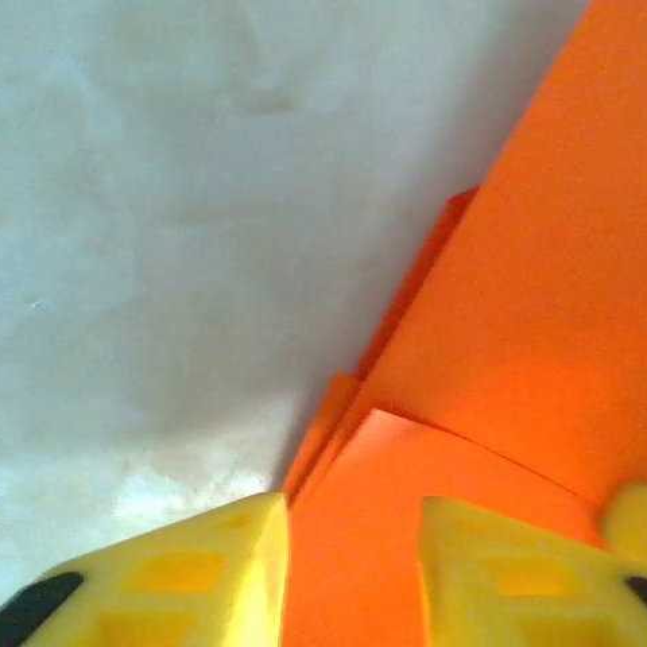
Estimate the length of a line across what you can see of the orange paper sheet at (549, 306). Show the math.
Actual size ≈ 9.1 cm
Opposite edges: (548, 476), (551, 71)
Apparent size = sqrt((551 - 548)^2 + (476 - 71)^2) = 405 px
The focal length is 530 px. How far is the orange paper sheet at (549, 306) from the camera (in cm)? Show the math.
Depth = focal length * actual size / apparent size = 530 * 9.1 / 405 = 11.9 cm
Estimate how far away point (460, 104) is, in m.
0.109
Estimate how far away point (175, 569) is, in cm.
7.1
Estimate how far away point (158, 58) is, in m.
0.093
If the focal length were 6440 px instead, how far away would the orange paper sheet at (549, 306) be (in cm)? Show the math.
Depth = focal length * actual size / apparent size = 6440 * 9.1 / 405 = 144.7 cm
